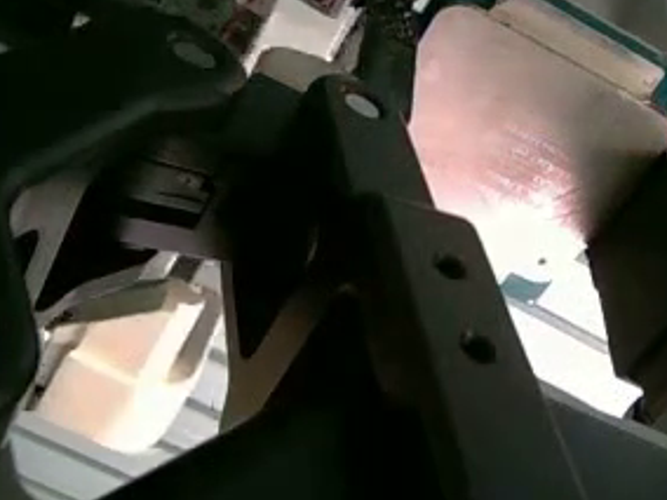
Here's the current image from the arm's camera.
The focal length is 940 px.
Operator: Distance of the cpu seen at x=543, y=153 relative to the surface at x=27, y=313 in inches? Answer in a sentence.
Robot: The 3D distance between the surface at x=27, y=313 and the cpu seen at x=543, y=153 comes to 3.6 inches.
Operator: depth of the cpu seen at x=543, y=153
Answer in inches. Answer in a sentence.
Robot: The distance from the camera to the cpu seen at x=543, y=153 is 5.6 inches.
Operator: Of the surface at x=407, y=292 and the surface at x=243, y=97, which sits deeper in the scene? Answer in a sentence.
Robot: In terms of distance to the camera, between the surface at x=407, y=292 and the surface at x=243, y=97 the larger belongs to the surface at x=243, y=97.
